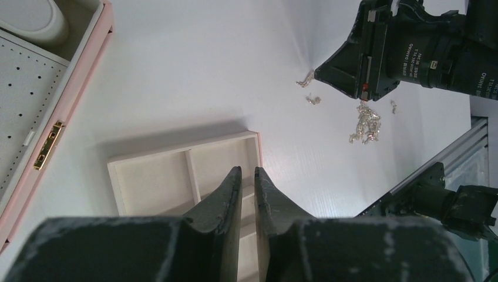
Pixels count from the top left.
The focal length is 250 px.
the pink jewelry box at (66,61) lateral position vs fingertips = left 12.8 cm
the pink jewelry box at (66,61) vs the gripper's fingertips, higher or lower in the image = higher
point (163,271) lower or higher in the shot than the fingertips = lower
